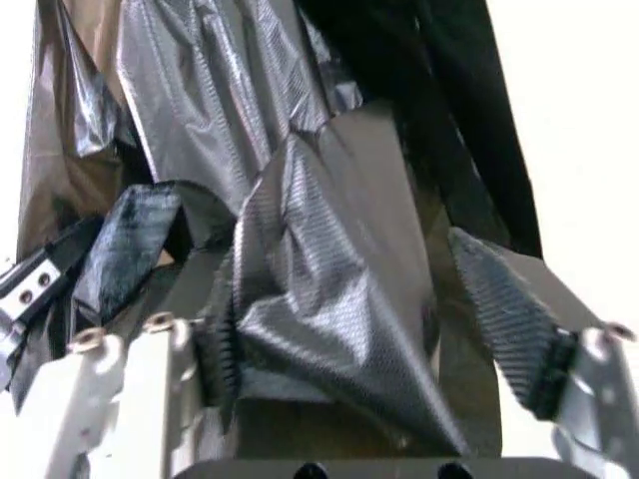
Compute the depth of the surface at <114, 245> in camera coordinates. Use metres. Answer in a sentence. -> The distance from the camera to the surface at <114, 245> is 0.183 m.
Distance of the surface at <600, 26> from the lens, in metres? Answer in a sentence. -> The estimated depth of the surface at <600, 26> from the camera is 0.183 m.
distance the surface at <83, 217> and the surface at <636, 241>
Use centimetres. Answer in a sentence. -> As the crow flies, the surface at <83, 217> to the surface at <636, 241> is 37.9 cm.
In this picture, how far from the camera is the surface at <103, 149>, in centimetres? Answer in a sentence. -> In this image, the depth of the surface at <103, 149> is roughly 19.5 cm.
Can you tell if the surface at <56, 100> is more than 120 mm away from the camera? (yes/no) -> Yes.
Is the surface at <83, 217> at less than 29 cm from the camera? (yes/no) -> Yes.
